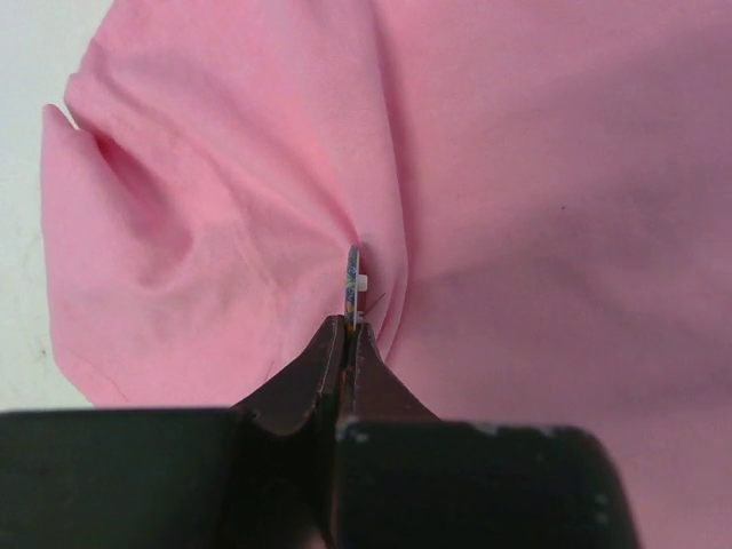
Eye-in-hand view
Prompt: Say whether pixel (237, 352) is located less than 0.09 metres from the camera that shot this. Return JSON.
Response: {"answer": false}

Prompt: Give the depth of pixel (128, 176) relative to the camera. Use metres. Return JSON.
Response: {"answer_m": 0.20}

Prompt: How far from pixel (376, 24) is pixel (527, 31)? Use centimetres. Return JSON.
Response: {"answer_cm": 5}

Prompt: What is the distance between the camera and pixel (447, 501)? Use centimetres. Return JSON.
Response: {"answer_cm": 3}

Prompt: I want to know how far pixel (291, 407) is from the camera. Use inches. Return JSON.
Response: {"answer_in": 3}

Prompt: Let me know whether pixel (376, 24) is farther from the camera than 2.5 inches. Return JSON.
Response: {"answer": true}

